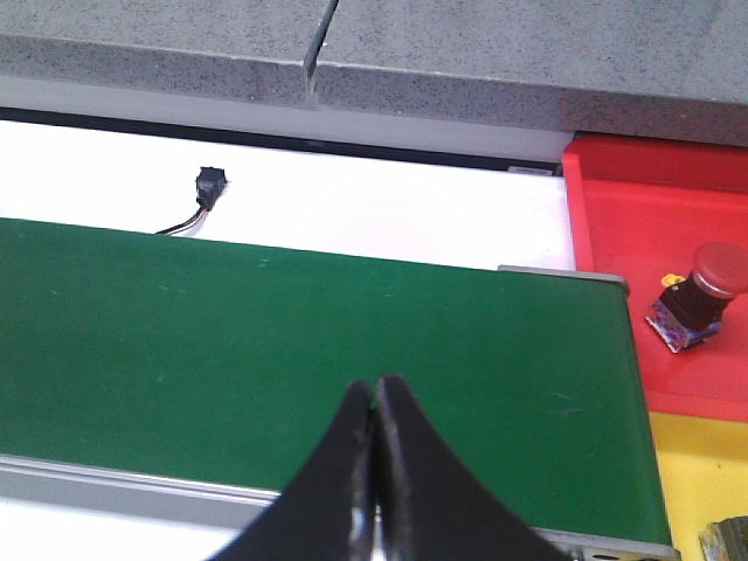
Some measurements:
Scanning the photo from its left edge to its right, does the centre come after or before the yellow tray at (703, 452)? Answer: before
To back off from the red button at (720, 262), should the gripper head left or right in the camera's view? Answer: left
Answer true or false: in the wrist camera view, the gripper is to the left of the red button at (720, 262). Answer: true
